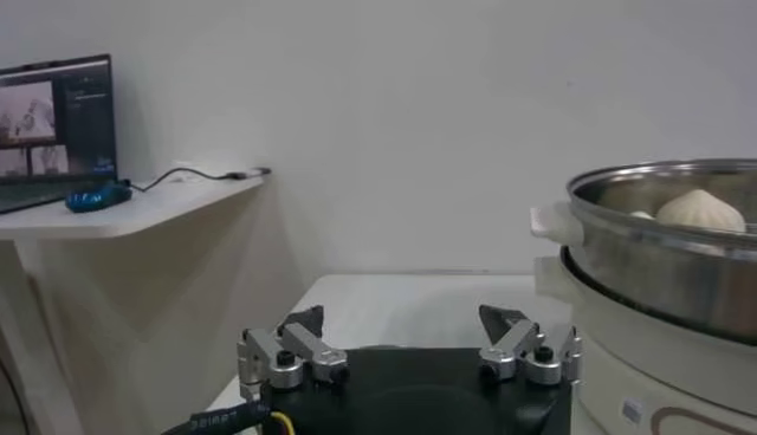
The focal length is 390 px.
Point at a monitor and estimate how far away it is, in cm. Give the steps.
Pixel: (56, 93)
Opposite edges: (54, 61), (58, 178)
Span in the image = √((58 - 54)² + (178 - 61)²) = 117 px
Actual span ≈ 24.5 cm
Distance from the camera = focal length · actual span / span in the image = 390 · 24.5 / 117 = 81.7 cm
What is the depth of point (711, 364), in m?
0.26
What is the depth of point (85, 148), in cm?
81.7
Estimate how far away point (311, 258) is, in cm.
81.2
